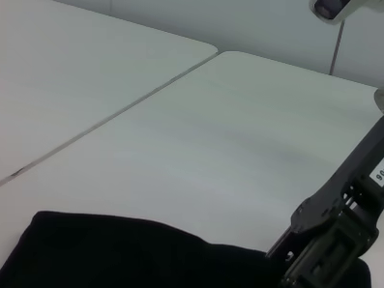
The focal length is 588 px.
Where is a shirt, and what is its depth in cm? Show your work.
Location: (105, 257)
Edge pixels: (14, 250), (257, 250)
Span in pixels = 257 - 14 = 243 px
Physical span ≈ 16.8 cm
Distance from the camera = focal length · physical span / span in pixels = 588 · 16.8 / 243 = 40.7 cm
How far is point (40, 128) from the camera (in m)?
0.57
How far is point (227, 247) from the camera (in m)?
0.42
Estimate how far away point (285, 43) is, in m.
0.89
